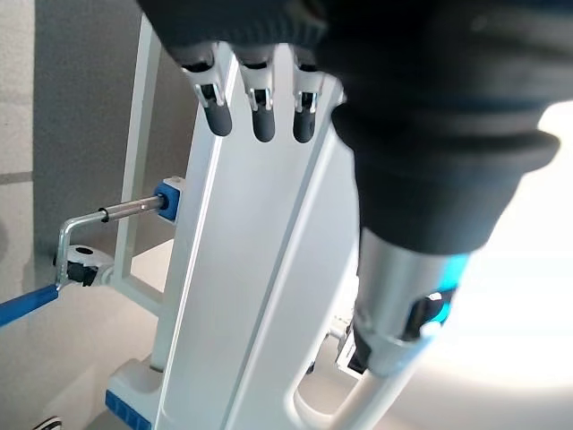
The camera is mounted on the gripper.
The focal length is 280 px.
Prompt: Give me the depth of the surface at (11, 202).
[1] 29.1 inches
[2] 14.2 inches
[3] 20.3 inches
[4] 9.9 inches
Response: [3] 20.3 inches

Prompt: How far does the camera sit from the surface at (365, 96)?
[1] 6.0 inches
[2] 1.5 inches
[3] 2.4 inches
[4] 3.8 inches
Response: [3] 2.4 inches

Prompt: In the actual world, the surface at (131, 87) is how far from the surface at (258, 268)?
[1] 23.1 inches
[2] 34.5 inches
Response: [1] 23.1 inches

Prompt: How far back from the lens is the surface at (225, 243)?
[1] 13.3 inches
[2] 7.6 inches
[3] 23.4 inches
Response: [1] 13.3 inches

